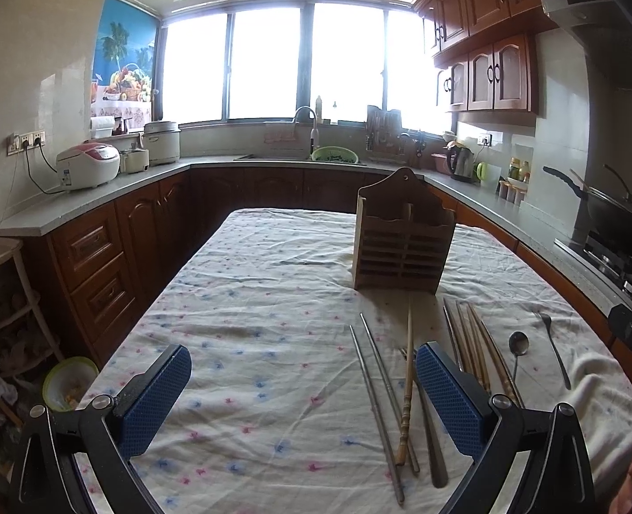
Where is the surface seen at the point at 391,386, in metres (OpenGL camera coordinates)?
(0.079, -0.130, -0.249)

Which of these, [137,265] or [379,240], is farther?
[137,265]

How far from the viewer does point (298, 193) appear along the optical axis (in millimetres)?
1552

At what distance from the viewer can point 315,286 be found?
413mm

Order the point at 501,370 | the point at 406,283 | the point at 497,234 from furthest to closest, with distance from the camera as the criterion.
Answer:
the point at 497,234 > the point at 406,283 > the point at 501,370

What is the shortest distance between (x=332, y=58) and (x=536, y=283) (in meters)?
2.191

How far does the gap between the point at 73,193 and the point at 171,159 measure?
79.9cm

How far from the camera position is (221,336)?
297 millimetres

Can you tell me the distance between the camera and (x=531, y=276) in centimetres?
48.8

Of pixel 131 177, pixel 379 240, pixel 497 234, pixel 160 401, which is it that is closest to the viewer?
pixel 160 401

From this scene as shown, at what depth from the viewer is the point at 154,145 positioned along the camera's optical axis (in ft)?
4.659

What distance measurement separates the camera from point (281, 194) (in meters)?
1.557

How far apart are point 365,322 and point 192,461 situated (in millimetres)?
256

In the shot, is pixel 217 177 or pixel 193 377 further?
pixel 217 177

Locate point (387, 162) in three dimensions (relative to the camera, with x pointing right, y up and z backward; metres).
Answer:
(0.501, 0.654, -1.779)

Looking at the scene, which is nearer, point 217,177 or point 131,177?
point 131,177

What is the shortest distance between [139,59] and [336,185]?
6.477 ft

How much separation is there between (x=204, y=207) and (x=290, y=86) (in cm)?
124.7

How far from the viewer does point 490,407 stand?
60 mm

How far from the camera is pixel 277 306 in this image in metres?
0.360

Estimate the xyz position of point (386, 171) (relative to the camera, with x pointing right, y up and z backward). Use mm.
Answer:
(410, 494, -1487)

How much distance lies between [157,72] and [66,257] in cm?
210.0

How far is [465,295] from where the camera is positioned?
415 mm
